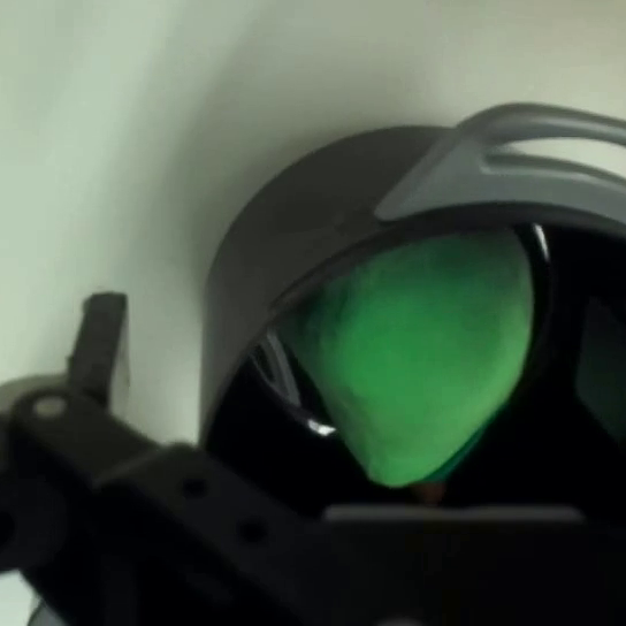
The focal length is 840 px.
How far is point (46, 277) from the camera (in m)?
0.237
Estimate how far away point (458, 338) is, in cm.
17.3
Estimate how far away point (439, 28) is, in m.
0.221
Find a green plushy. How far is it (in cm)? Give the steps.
Position in the image: (425, 340)
Edge pixels: (327, 413), (533, 290)
Apparent size = sqrt((533 - 327)**2 + (413 - 290)**2) = 240 px
Physical size ~ 5.3 cm
Distance = focal length * physical size / apparent size = 840 * 5.3 / 240 = 18.6 cm
